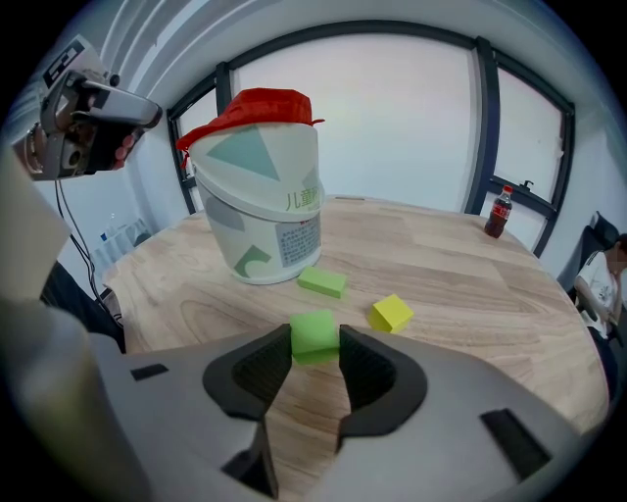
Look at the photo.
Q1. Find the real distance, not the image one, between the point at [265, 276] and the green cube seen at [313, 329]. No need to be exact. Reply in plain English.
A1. Around 12 centimeters.

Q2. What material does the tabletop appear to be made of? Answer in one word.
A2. Wood

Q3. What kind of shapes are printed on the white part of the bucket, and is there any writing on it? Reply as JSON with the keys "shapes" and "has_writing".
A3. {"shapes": "green and grey geometric shapes", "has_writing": true}

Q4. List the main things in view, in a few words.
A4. Bucket, red cloth-like item, toy blocks, bottle, table, windows, grippers

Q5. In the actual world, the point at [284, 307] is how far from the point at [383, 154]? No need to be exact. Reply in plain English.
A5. Around 82 centimeters, point to point.

